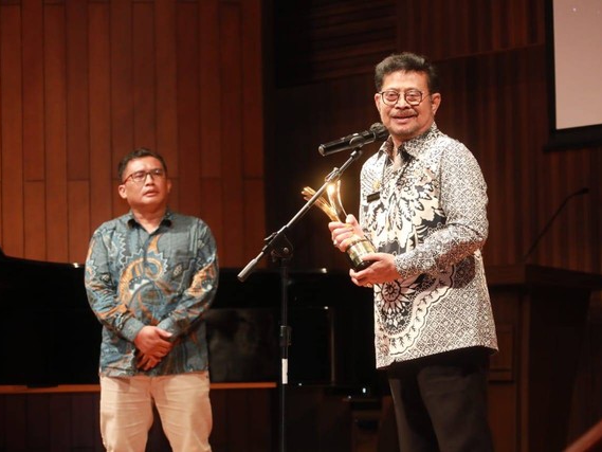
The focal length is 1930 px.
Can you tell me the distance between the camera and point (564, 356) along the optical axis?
9938 millimetres

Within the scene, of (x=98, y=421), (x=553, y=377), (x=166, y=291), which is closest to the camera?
(x=166, y=291)

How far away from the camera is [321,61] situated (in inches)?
564

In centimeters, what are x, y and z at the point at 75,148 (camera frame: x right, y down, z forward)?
(-151, -52, 1293)

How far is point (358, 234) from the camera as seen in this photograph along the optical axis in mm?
5167

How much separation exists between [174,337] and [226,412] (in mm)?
4867

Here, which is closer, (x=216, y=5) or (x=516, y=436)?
(x=516, y=436)

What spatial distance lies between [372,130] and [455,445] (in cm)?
133

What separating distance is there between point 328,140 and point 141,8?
1933 mm

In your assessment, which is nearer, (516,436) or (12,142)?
(516,436)

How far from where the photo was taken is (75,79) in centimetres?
1298

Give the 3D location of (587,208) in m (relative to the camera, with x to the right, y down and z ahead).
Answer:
(1.76, -0.11, 11.82)

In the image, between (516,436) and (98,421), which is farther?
(98,421)

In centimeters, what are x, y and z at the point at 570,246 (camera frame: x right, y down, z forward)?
(166, 12, 1189)

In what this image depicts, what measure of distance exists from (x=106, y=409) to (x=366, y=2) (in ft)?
21.7

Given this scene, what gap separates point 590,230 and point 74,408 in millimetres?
3555

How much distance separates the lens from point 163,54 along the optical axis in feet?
42.9

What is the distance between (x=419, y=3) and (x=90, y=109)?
239 centimetres

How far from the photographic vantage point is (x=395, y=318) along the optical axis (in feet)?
16.8

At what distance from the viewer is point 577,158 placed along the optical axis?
1190 centimetres

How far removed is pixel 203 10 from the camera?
1316cm

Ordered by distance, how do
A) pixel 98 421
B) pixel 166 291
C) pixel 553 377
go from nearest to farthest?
pixel 166 291 → pixel 553 377 → pixel 98 421

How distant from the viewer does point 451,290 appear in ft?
16.6
